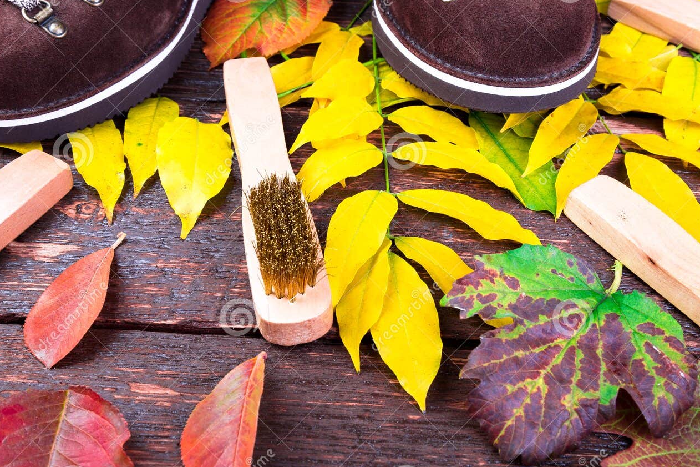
The width across the yellow leaf at 410,330 works out to 25 millimeters.
The distance of the dark red leaf at 39,461 from the suede shoe brush at 274,215 is about 123 millimeters.
To fit around the suede shoe brush at 274,215, the fingers should spread 26 millimeters.
